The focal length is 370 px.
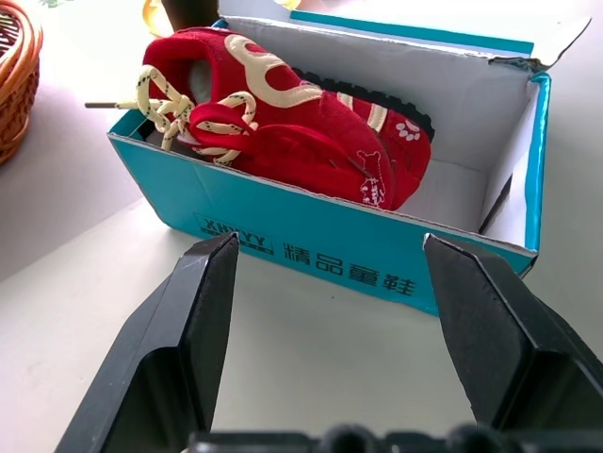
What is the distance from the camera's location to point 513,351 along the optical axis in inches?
2.52

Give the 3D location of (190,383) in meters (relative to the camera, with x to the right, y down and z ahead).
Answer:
(-0.019, 0.027, 0.064)

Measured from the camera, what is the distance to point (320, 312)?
206 millimetres

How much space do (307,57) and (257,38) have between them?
38 mm

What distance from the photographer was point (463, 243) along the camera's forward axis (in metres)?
0.09

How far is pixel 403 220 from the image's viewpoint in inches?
6.05

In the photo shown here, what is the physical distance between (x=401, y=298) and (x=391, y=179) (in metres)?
0.06

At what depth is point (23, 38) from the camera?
0.27 m

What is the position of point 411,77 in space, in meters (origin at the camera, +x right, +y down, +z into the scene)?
(0.067, -0.091, 0.227)

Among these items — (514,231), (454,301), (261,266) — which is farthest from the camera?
(261,266)

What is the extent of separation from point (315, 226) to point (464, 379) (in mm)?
112

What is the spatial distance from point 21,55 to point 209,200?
0.19 meters

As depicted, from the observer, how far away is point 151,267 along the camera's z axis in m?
0.23

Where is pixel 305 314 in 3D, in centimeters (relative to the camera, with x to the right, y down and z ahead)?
(0.3, 4.9, 20.6)

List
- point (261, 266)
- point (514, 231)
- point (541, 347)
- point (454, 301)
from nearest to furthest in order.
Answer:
1. point (541, 347)
2. point (454, 301)
3. point (514, 231)
4. point (261, 266)

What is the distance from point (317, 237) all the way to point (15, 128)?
256 mm

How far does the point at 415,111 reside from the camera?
0.23 meters

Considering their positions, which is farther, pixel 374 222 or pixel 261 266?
pixel 261 266

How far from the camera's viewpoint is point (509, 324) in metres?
0.07

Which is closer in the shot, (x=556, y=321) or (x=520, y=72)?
(x=556, y=321)

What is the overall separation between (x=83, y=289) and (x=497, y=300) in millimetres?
235

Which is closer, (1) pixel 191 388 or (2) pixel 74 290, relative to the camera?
(1) pixel 191 388

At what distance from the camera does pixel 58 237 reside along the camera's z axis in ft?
0.82
